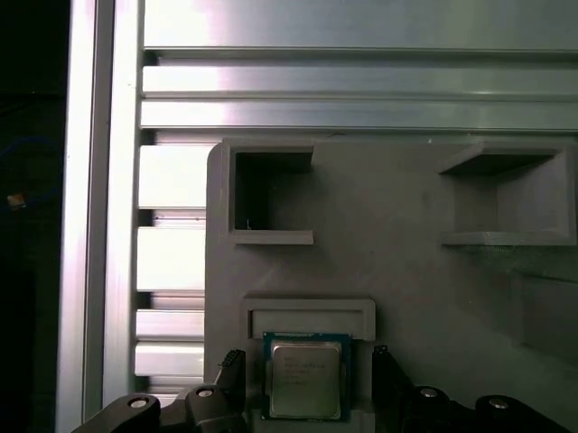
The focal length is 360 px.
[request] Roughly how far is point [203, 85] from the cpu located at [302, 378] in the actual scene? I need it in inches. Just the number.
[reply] 5.7
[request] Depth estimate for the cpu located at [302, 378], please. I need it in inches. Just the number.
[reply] 5.9
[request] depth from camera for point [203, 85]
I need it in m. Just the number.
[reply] 0.177
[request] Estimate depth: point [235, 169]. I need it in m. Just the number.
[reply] 0.131
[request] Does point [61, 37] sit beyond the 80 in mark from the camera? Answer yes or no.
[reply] no
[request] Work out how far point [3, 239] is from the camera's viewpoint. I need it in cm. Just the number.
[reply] 102.4
